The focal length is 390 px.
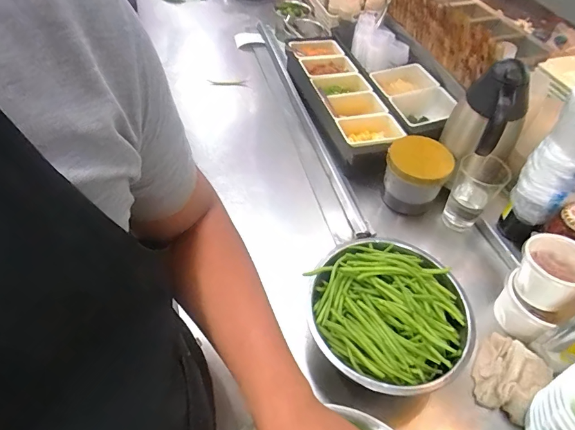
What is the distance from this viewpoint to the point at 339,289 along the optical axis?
58.3 centimetres

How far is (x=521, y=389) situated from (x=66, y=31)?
2.199 feet

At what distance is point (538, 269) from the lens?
53.9 centimetres

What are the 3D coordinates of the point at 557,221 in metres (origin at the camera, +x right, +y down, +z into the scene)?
(0.444, 0.011, 0.621)

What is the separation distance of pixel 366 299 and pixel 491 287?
0.348 metres

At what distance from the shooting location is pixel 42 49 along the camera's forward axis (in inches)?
7.69

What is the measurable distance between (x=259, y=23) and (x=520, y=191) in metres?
0.949

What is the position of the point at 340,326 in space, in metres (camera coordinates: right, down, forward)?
(0.074, 0.153, 0.534)

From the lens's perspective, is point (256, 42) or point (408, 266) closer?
point (408, 266)

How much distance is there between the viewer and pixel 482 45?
759 millimetres

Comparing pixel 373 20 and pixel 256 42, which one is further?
pixel 256 42

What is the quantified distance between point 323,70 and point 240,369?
2.746 feet

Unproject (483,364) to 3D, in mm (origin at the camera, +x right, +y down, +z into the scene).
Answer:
(303, 230, 591)

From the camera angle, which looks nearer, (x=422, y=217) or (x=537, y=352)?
(x=537, y=352)

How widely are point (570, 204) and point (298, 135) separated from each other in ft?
1.904

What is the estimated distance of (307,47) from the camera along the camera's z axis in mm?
1056

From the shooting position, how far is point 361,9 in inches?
39.26

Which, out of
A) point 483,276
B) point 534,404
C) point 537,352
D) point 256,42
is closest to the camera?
point 534,404

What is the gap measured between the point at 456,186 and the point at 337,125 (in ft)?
0.916

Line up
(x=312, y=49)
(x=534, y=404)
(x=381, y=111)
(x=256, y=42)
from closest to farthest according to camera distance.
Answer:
(x=534, y=404), (x=381, y=111), (x=312, y=49), (x=256, y=42)

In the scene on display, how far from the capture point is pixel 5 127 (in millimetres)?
165

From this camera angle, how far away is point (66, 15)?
7.91 inches

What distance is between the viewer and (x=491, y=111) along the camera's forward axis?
2.179ft
